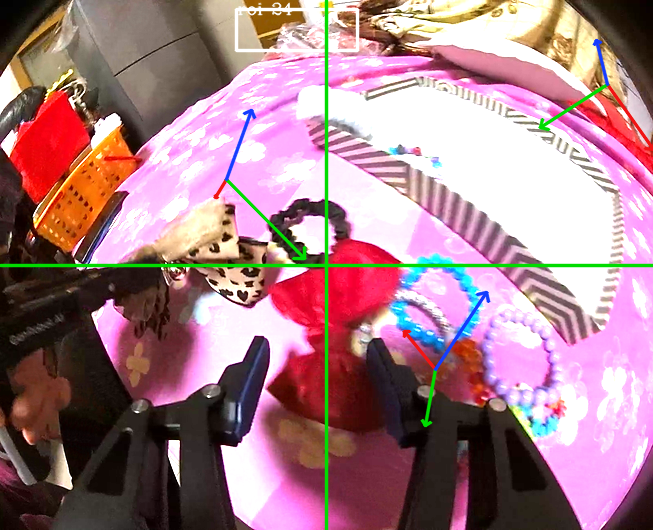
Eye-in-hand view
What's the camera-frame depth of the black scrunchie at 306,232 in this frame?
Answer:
Approx. 7.8 inches
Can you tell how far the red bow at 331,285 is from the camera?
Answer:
Approx. 5.5 inches
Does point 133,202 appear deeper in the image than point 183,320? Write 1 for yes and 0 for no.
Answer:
1
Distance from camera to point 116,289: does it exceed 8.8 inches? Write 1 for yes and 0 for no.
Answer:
0
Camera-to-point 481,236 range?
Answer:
Approx. 5.4 inches
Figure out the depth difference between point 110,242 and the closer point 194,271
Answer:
Approx. 3.3 inches
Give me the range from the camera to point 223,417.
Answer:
Approx. 2.7 inches
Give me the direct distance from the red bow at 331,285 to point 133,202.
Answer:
Approx. 15.7 inches
